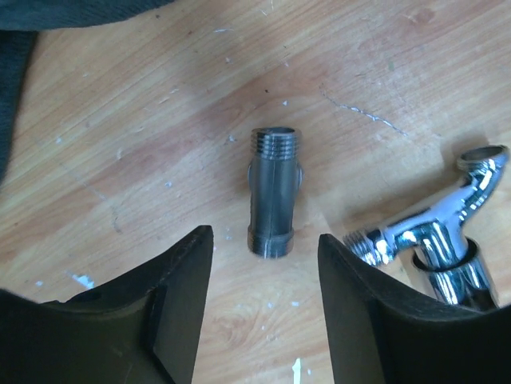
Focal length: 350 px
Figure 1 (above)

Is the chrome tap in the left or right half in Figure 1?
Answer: Right.
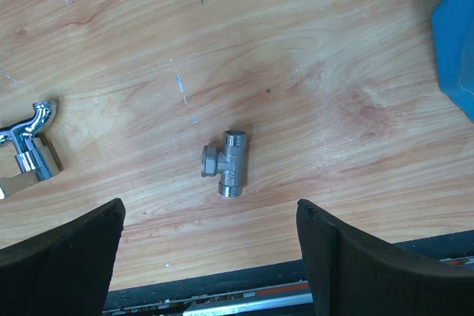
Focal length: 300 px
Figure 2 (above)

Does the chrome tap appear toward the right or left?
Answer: Left.
